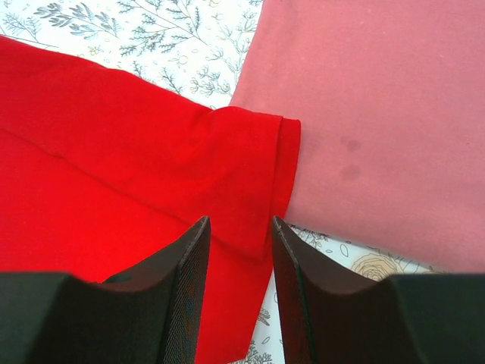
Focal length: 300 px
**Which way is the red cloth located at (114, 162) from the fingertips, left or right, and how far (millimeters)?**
Left 111 mm

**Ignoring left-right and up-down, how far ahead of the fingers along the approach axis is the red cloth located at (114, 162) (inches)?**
3.9 in

